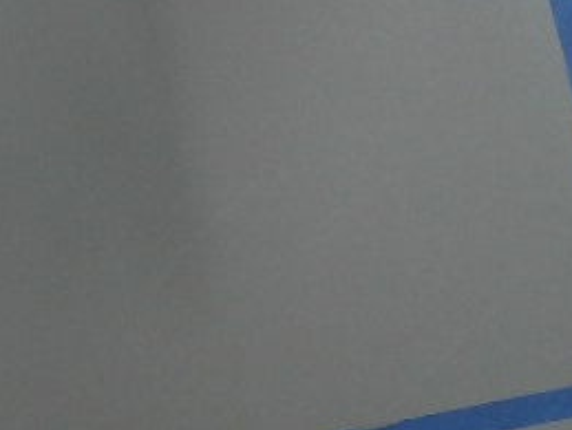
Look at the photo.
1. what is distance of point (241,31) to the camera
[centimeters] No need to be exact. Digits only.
36
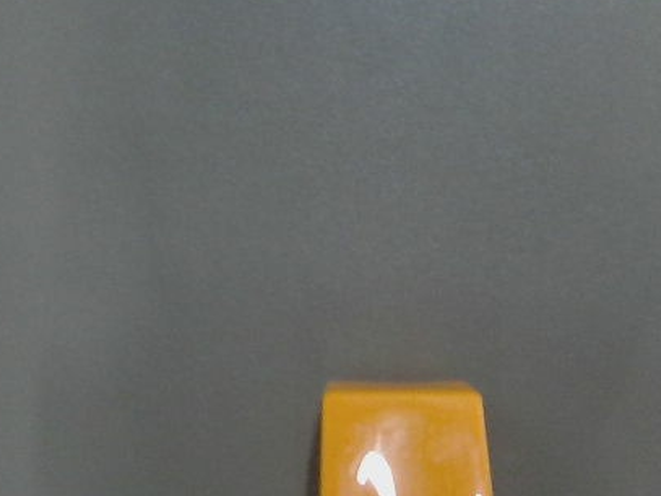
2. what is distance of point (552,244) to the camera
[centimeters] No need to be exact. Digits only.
17
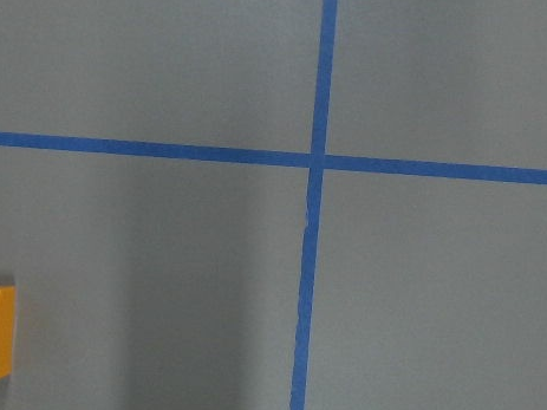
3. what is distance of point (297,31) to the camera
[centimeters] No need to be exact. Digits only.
38
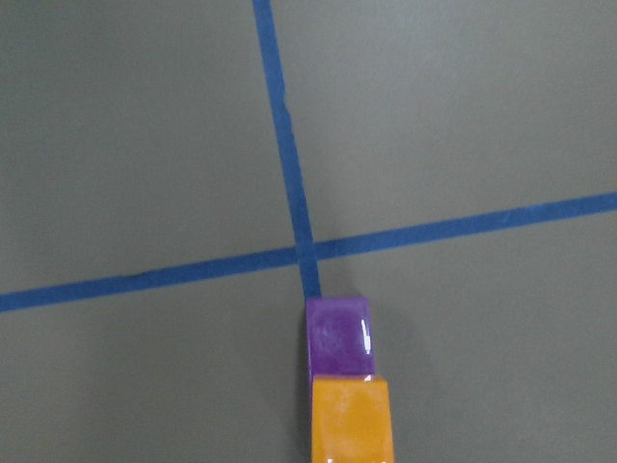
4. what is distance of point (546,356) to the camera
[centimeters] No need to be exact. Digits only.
24
